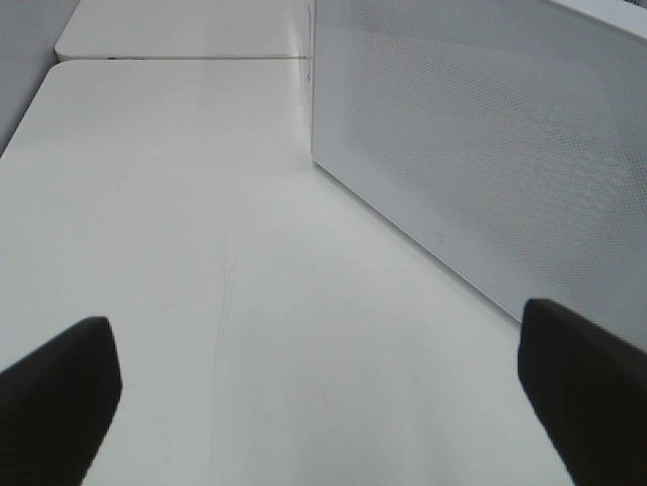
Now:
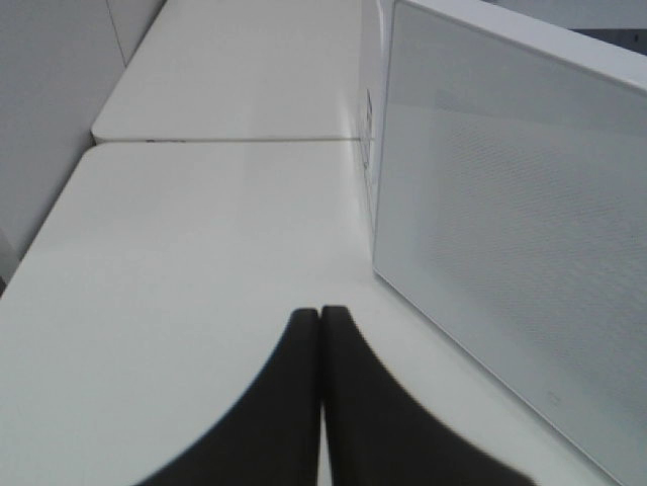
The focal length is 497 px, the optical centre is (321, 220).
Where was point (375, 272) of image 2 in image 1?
[314, 164]
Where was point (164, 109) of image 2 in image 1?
[122, 31]
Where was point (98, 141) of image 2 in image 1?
[62, 58]
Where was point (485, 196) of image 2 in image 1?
[386, 77]
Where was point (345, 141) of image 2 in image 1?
[292, 59]
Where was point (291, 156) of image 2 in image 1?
[243, 72]
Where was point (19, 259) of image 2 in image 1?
[0, 157]
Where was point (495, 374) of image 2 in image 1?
[403, 231]
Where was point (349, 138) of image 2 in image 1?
[296, 56]
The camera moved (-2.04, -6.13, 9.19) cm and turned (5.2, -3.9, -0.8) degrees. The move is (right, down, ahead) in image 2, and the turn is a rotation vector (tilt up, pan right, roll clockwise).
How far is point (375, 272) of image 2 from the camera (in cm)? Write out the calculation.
In image 1: (314, 164)
Lens distortion: small
Corrected for the turn = (314, 164) rotated by (-5.2, 3.9, 0.8) degrees = (348, 209)
Shift in y = 209 - 272 = -63 px
Pixels from centre = 209 - 220 = -11 px
Depth = (focal length * move down - pixels from centre * move ahead) / shift = (497 * (-6.13) - (-11) * 9.19) / (-63) = (-3046.61 - (-101.09)) / (-63) = -2945.52 / (-63) = 46.8 cm
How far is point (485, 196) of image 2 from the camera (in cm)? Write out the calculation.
In image 1: (386, 77)
Lens distortion: small
Corrected for the turn = (386, 77) rotated by (-5.2, 3.9, 0.8) degrees = (421, 125)
Shift in y = 125 - 196 = -71 px
Pixels from centre = 125 - 220 = -95 px
Depth = (focal length * move down - pixels from centre * move ahead) / shift = (497 * (-6.13) - (-95) * 9.19) / (-71) = (-3046.61 - (-873.05)) / (-71) = -2173.56 / (-71) = 30.6 cm
